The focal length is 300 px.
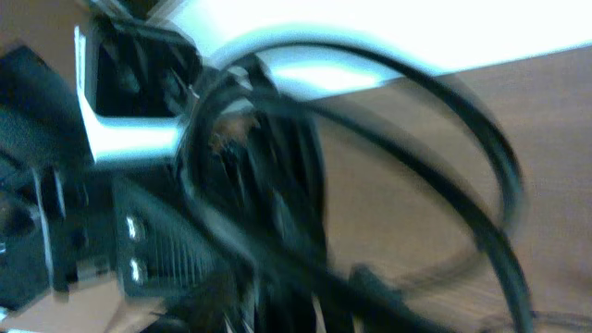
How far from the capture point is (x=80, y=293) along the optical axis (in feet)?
2.78

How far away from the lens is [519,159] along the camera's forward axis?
41.5cm

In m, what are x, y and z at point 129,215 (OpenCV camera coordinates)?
(-0.072, 0.022, 0.131)

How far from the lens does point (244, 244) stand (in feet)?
0.36

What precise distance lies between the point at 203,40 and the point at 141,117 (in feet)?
2.45

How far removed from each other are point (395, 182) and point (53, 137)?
0.47m

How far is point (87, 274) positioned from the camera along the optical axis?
0.14 meters

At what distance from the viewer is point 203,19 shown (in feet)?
2.39

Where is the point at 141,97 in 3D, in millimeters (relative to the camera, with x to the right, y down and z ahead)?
(-70, -32, 138)

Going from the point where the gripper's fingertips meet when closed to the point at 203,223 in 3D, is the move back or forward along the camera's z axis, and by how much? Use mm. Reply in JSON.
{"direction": "forward", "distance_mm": 22}

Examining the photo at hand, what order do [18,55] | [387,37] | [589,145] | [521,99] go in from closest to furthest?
[18,55]
[589,145]
[521,99]
[387,37]

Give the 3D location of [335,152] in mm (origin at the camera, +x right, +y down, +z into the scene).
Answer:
(92, -30, 659)

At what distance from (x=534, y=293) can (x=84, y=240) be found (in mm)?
431

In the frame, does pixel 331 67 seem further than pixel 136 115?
Yes

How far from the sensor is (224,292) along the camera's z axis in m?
0.08

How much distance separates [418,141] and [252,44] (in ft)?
1.51

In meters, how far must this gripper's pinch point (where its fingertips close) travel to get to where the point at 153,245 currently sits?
0.07

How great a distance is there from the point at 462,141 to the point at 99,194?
506 millimetres

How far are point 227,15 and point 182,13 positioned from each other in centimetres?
13.6

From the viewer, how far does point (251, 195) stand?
0.439ft

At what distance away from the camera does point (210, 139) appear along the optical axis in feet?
0.48

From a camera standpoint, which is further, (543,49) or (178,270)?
(543,49)

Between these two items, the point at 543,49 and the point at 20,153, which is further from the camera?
the point at 543,49

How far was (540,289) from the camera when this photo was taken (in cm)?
33.3

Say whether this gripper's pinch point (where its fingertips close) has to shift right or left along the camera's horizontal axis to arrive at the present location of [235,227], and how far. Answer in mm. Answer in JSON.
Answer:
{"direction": "left", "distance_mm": 22}

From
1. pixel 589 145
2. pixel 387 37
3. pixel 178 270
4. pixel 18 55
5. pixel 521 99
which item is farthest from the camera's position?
pixel 387 37

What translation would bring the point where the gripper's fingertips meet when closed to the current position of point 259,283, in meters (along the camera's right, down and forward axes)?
(-0.012, 0.007, 0.011)
